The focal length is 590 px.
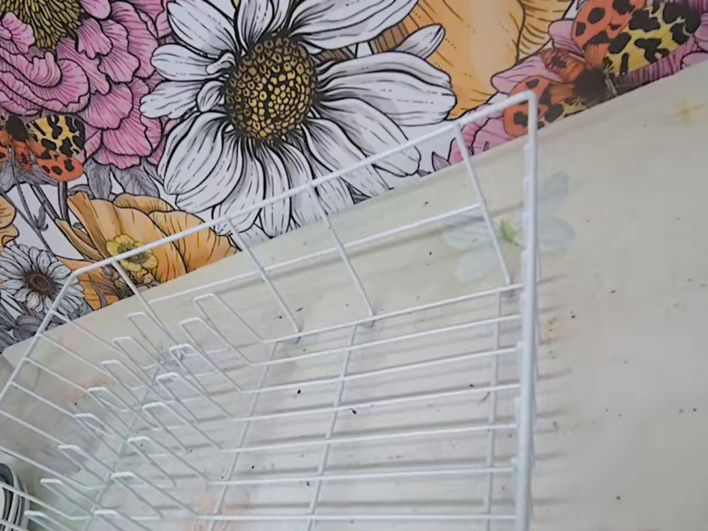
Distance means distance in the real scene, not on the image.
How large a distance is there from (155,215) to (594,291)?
0.496 metres

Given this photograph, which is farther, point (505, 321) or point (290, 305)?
point (290, 305)

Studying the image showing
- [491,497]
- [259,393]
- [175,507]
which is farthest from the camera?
[259,393]

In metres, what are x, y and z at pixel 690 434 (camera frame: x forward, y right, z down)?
(0.301, 0.170, 0.082)

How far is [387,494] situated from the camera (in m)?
0.359

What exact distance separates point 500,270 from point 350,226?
7.39 inches

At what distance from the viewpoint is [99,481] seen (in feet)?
1.689

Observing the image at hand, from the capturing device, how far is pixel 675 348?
0.339m

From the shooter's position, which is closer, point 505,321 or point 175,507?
point 505,321

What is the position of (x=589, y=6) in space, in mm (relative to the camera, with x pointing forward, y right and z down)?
(505, 180, -183)

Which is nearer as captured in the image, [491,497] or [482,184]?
[491,497]

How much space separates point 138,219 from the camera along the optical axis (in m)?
0.696

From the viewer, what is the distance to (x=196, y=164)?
25.16 inches

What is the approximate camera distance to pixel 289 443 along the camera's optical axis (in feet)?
1.408

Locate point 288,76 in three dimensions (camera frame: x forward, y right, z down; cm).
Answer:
(56.4, -6.3, -15.7)

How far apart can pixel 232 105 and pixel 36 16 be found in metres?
0.191

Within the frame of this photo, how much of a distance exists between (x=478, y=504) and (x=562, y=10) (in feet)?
1.217

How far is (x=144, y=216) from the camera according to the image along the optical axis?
0.692m

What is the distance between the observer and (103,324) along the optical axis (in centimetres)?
73.6

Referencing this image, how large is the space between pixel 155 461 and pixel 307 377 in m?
0.157

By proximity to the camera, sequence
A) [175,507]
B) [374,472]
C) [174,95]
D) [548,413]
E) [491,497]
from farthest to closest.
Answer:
[174,95] > [175,507] > [374,472] > [548,413] > [491,497]

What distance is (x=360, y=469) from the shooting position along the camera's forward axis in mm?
382

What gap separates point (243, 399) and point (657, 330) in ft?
1.038
